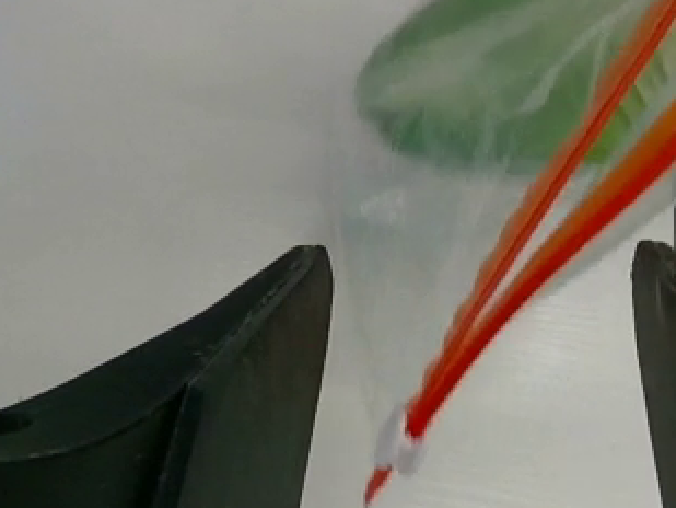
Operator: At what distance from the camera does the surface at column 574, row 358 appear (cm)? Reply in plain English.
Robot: The surface at column 574, row 358 appears at a camera distance of 40.7 cm.
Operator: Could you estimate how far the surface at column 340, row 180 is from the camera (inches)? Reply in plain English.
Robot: Relative to the camera, the surface at column 340, row 180 sits at a depth of 16.7 in.
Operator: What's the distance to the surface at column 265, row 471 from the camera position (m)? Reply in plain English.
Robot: Looking through the camera, the surface at column 265, row 471 is about 0.114 m away.
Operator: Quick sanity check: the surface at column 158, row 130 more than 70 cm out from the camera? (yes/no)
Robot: no
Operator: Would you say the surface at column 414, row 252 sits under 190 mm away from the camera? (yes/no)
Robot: no
